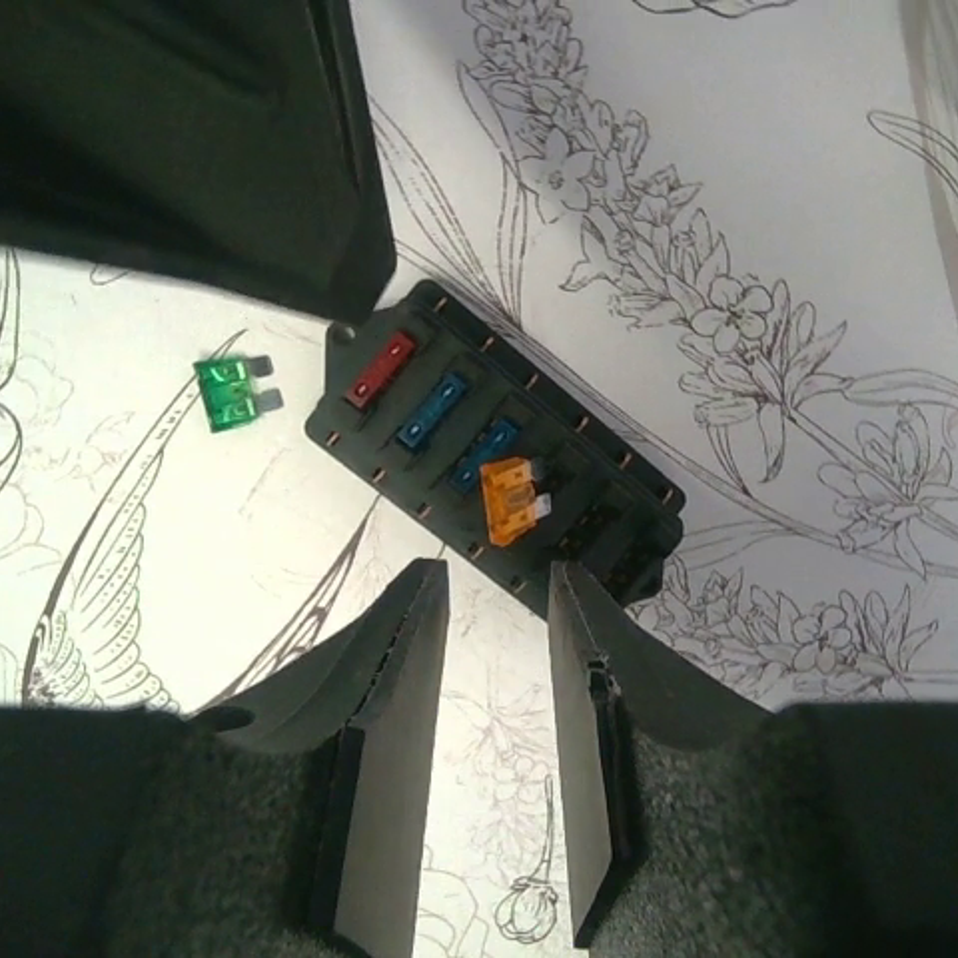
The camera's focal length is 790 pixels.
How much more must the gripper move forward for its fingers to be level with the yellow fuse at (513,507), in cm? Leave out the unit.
3.3

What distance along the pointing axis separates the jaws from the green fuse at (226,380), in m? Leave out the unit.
0.070

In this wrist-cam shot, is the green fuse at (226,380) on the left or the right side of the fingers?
left

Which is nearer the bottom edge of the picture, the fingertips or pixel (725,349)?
the fingertips

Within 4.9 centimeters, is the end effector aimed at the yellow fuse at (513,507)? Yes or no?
yes

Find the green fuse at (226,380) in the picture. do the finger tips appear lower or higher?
lower

